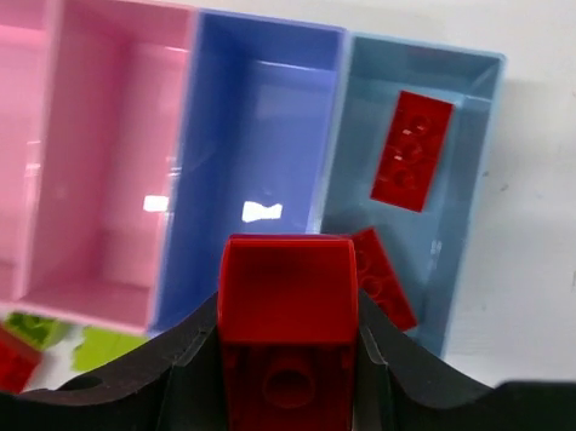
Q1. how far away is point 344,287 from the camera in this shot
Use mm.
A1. The depth is 116 millimeters.

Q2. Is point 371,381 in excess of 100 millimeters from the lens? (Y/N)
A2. N

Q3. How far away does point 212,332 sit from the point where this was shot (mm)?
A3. Its depth is about 104 millimeters.

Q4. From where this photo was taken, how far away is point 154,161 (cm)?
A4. About 31.3 centimeters from the camera.

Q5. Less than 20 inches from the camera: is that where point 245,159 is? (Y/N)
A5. Y

